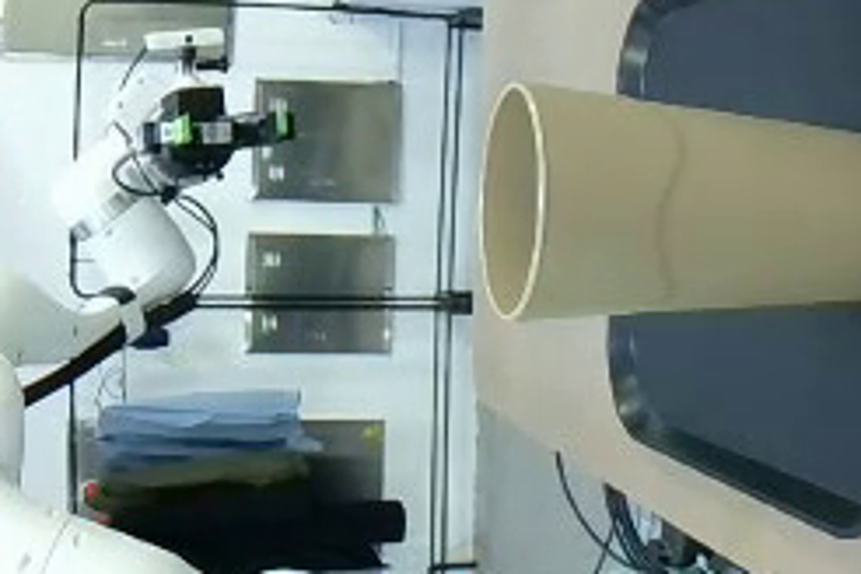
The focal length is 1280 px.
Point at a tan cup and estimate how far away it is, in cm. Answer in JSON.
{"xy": [687, 208], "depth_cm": 43.7}
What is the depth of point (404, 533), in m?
4.389
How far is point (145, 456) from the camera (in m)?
4.026
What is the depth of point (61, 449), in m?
4.025
